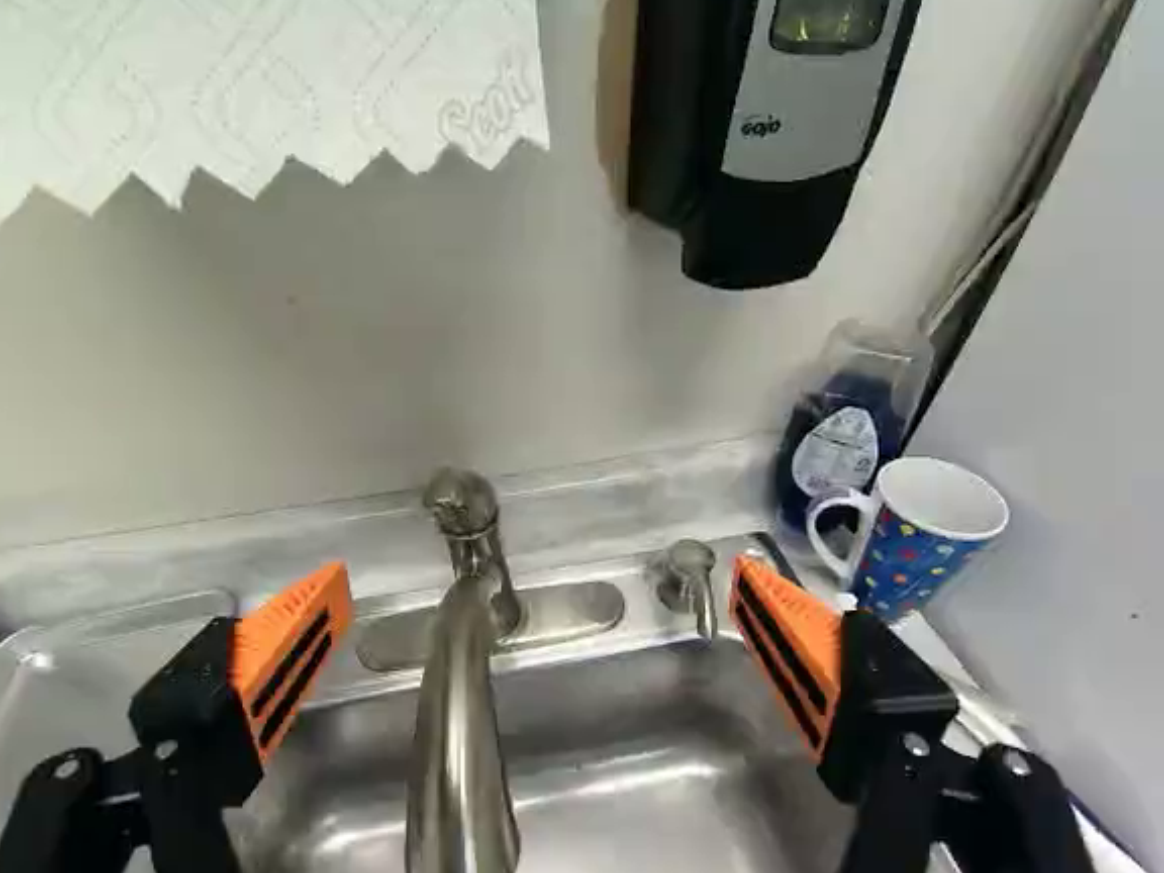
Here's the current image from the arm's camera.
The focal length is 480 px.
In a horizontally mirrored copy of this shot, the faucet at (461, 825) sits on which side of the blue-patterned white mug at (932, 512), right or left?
Right.
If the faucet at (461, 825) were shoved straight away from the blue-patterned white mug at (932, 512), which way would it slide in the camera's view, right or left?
Left.
